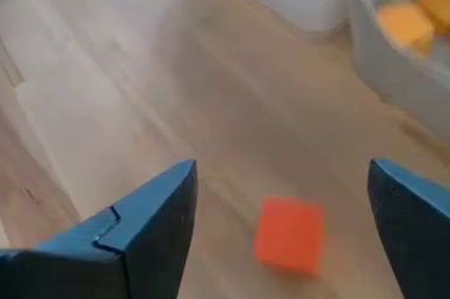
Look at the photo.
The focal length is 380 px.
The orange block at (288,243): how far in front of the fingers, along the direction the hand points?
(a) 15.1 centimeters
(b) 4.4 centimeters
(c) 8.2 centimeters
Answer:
b
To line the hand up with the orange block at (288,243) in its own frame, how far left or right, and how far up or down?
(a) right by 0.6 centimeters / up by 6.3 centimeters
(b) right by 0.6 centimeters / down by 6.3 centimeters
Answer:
b
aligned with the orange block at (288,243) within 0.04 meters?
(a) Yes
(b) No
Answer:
b
